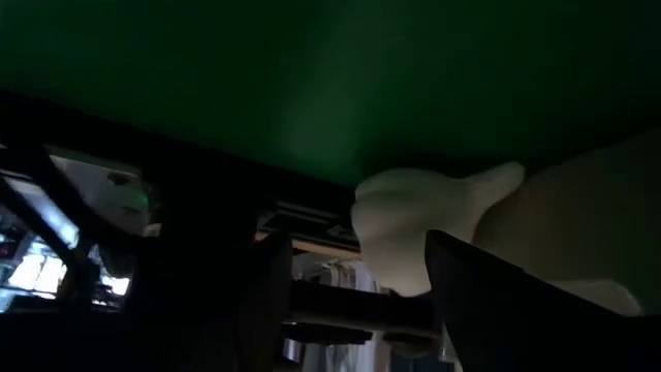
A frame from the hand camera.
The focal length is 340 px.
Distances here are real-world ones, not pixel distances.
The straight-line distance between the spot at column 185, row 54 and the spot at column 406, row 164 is 11.0 cm.
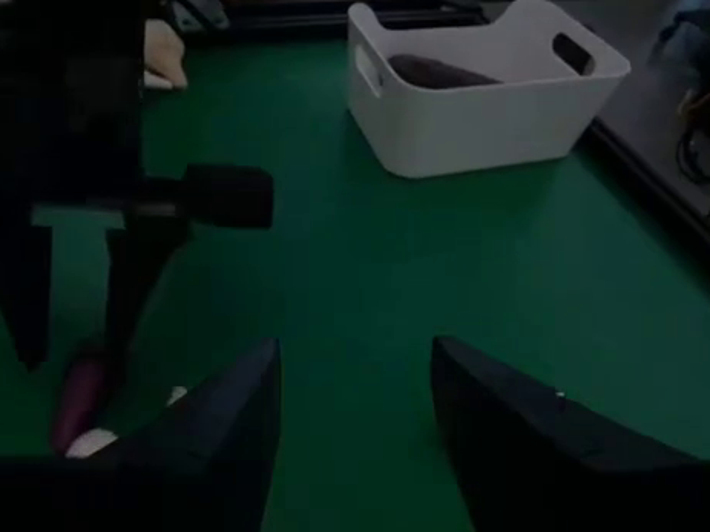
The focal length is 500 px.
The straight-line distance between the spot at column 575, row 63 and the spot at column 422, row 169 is 18.6 cm.
